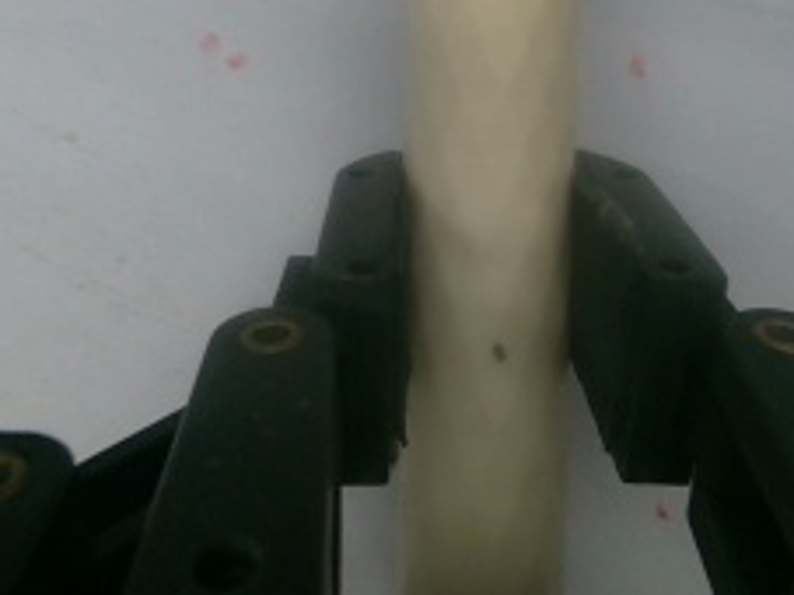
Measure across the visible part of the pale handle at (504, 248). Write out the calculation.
True size ≈ 1.8 cm
Endpoints: (415, 247), (566, 250)
Apparent size = √((566 - 415)² + (250 - 247)²) = 151 px
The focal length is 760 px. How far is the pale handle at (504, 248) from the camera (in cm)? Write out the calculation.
Distance from the camera = focal length × true size / apparent size = 760 × 1.8 / 151 = 9.1 cm
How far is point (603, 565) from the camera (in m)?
0.117
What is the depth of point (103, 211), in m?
0.135
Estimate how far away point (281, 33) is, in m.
0.144
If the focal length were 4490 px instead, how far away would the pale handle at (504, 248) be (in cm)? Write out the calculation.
Distance from the camera = focal length × true size / apparent size = 4490 × 1.8 / 151 = 53.5 cm
